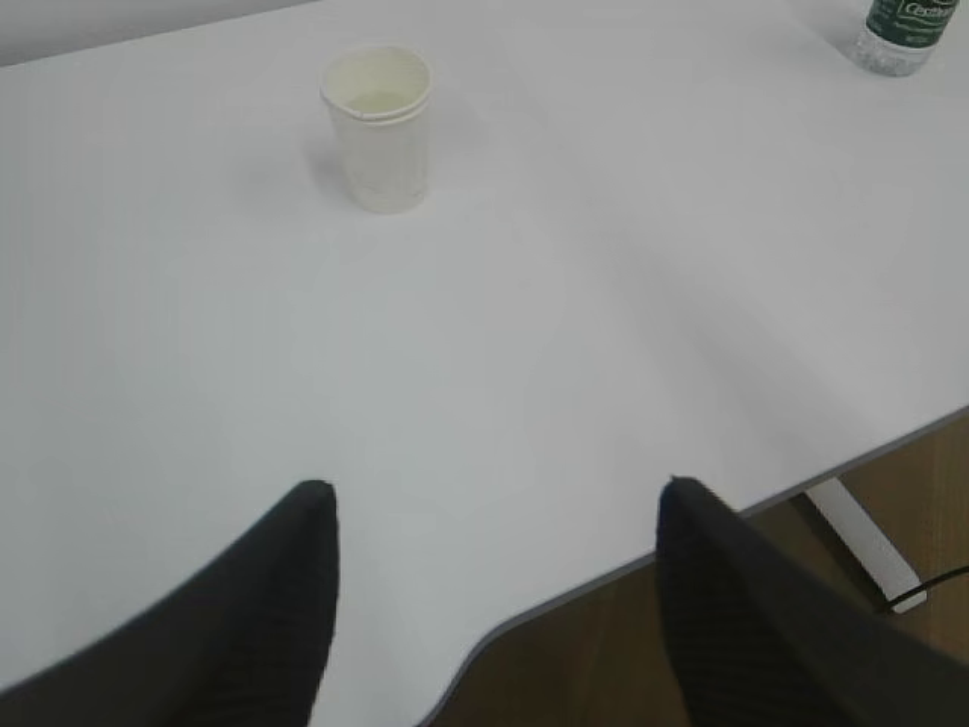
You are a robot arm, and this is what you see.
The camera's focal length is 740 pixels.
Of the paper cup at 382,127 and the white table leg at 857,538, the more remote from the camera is the white table leg.
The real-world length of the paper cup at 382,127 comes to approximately 4.1 inches.
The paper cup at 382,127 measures 2.3 inches across.
